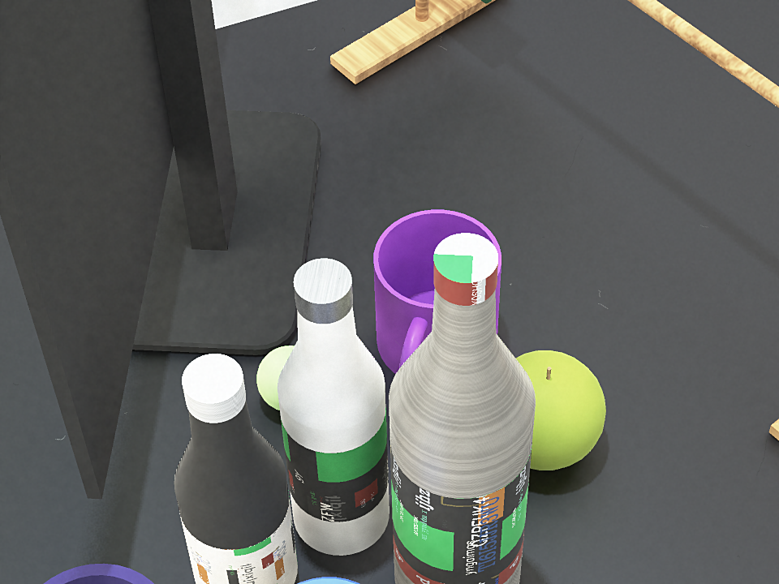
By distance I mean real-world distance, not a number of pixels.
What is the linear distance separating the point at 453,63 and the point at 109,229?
44.7 cm

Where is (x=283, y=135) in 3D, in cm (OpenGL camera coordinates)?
(-7.8, 11.5, -122.1)

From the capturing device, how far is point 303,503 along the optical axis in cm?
98.2

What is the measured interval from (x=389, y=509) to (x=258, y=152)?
1.033 ft

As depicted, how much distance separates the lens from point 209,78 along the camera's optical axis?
1052mm

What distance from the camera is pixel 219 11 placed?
1462 millimetres

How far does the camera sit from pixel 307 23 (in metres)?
1.310

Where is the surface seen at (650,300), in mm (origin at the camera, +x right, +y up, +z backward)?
(178, -6, -1133)

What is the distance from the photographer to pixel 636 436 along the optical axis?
1.064m

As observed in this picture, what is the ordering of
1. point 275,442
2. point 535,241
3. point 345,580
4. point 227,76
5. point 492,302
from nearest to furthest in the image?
point 492,302, point 345,580, point 275,442, point 535,241, point 227,76

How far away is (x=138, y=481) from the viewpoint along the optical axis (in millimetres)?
1050

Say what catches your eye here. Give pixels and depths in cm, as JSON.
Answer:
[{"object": "bottle", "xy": [461, 434], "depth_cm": 82.8}]

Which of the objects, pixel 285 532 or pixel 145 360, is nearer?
pixel 285 532

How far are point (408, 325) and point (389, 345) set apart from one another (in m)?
0.038

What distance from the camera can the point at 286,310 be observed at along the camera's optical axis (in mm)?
1120

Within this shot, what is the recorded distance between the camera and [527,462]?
87.7 centimetres

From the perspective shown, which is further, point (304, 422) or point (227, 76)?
point (227, 76)

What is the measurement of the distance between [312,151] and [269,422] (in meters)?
0.232
